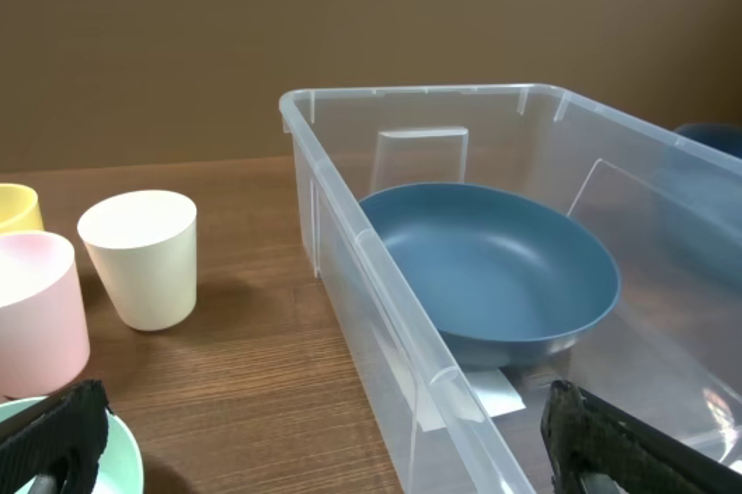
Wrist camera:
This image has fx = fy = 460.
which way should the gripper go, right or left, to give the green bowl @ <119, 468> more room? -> right
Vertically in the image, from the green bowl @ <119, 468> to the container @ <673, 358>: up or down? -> up
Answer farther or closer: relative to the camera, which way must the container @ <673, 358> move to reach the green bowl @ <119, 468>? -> closer
